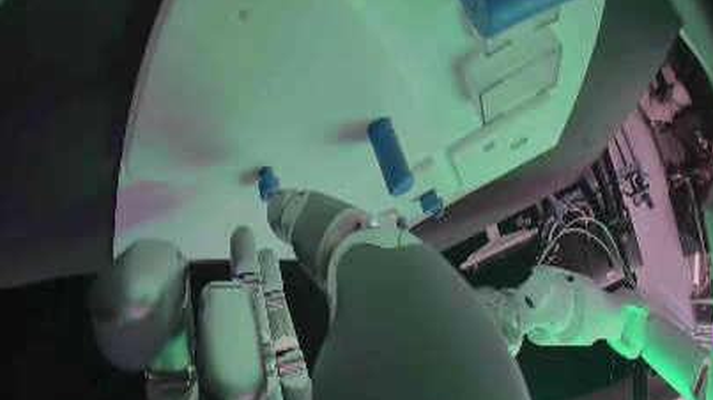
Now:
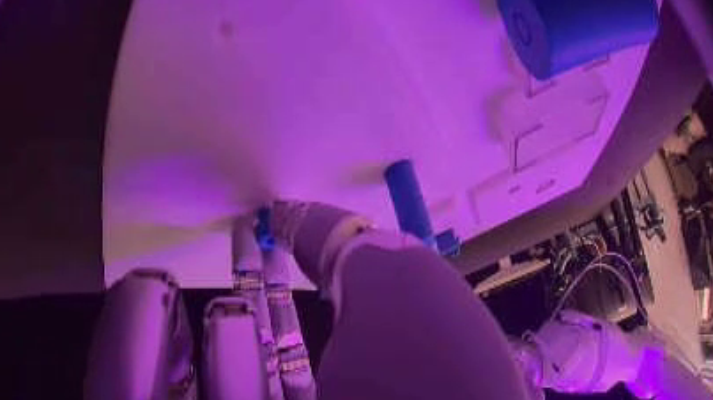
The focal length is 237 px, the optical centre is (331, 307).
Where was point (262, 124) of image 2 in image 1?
[261, 92]
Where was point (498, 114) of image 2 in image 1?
[464, 74]
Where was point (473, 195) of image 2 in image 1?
[451, 154]
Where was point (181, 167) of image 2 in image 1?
[192, 131]
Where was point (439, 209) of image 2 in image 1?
[421, 169]
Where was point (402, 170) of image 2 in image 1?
[384, 132]
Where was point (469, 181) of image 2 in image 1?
[445, 140]
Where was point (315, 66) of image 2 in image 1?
[305, 41]
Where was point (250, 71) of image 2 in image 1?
[252, 47]
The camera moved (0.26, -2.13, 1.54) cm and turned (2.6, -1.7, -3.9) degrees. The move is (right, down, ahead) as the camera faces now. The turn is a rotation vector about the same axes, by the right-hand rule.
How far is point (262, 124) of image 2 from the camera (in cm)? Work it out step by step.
Match in image 1: (261, 92)
Lens distortion: too large to triangulate
Depth by eye ≈ 8.2 cm
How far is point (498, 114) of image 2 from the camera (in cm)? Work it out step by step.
Match in image 1: (464, 74)
Lens distortion: too large to triangulate
Depth by eye ≈ 9.7 cm
